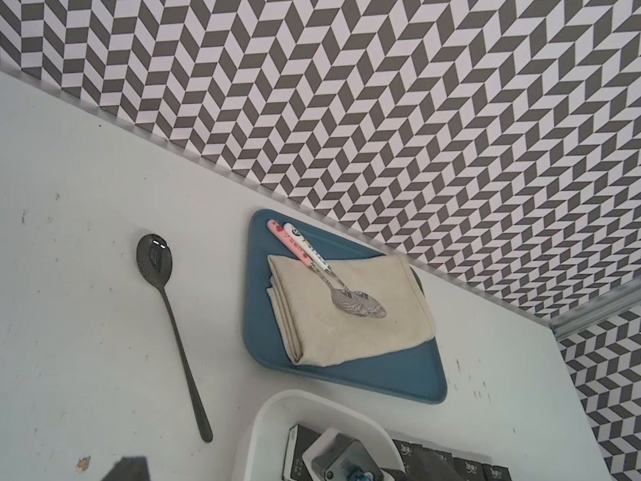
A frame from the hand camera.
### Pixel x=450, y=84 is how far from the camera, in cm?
52.6

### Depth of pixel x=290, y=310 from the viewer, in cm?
47.2

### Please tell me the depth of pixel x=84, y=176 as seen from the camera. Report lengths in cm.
40.8

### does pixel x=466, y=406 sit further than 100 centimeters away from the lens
no

